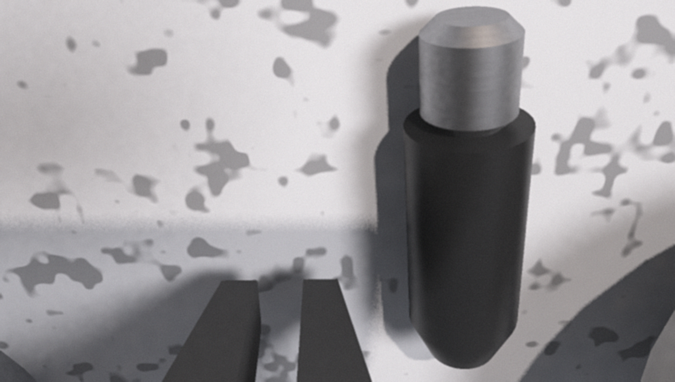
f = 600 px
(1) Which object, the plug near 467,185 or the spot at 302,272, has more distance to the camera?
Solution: the spot at 302,272
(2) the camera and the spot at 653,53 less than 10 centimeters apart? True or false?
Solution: true
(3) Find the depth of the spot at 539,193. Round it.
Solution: around 9 centimeters
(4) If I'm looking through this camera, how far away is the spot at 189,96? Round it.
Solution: around 9 centimeters
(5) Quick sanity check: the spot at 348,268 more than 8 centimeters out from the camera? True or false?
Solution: true
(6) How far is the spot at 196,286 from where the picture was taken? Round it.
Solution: around 10 centimeters
